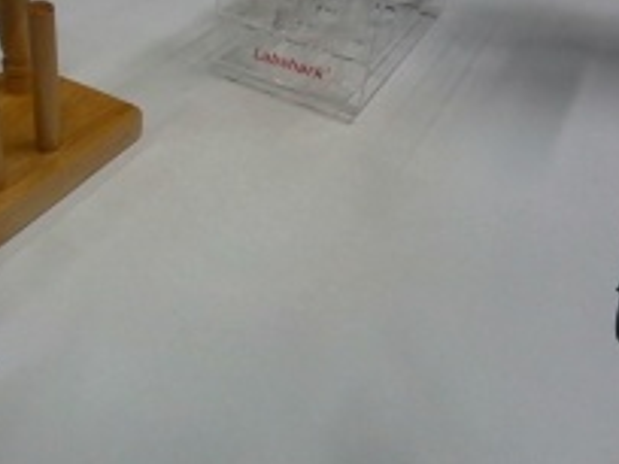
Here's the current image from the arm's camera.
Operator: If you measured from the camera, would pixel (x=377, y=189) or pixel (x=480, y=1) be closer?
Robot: Pixel (x=377, y=189).
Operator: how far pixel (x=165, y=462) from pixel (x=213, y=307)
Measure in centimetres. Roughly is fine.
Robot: 6 centimetres.
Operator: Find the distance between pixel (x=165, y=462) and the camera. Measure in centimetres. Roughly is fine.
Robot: 17 centimetres.
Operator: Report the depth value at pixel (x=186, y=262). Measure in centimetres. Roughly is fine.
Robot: 23 centimetres.
